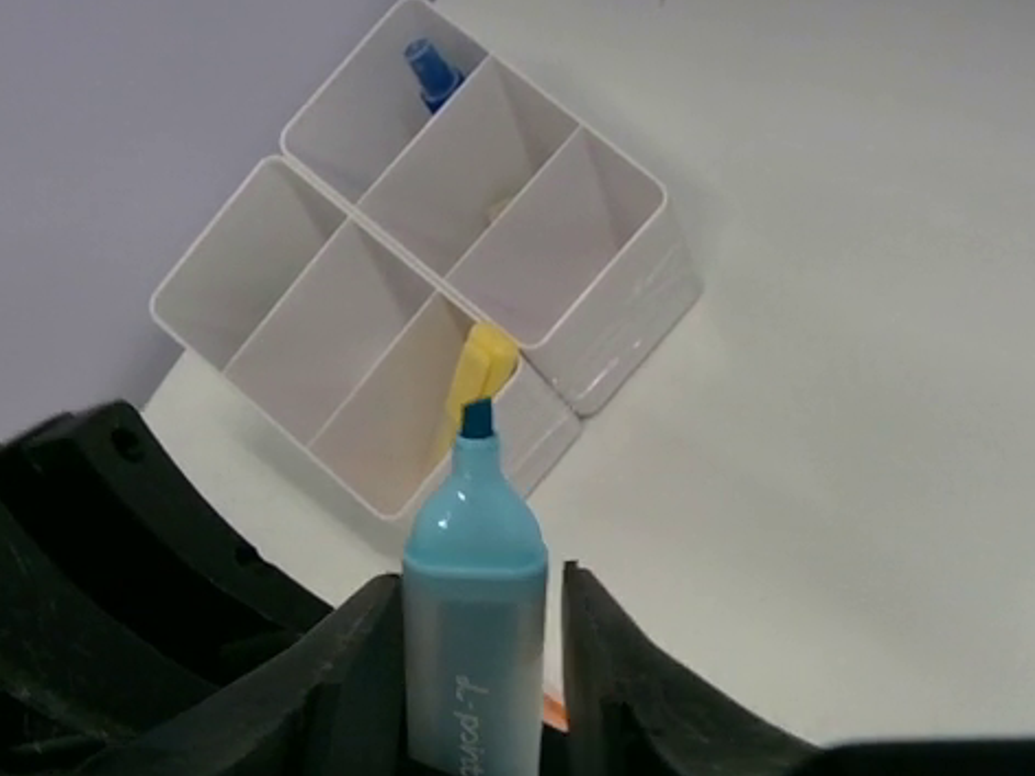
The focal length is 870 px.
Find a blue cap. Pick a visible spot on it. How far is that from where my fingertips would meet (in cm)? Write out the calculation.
Where the fingertips would meet: at (482, 592), depth: about 14.9 cm
Blue cap: at (437, 77), depth: about 38.7 cm
Ahead = object depth - fingertip depth = 38.7 - 14.9 = 23.8 cm
Right of the fingertips: about -2.9 cm
Down from the fingertips: about -20.0 cm
Distance = sqrt(ahead^2 + right^2 + down^2) = sqrt(23.8^2 + (-2.9)^2 + (-20.0)^2) = 31.2 cm
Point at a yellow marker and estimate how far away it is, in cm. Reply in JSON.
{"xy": [487, 364], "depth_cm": 35.6}
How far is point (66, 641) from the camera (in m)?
0.13
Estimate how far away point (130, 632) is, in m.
0.14
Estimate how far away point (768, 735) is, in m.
0.08
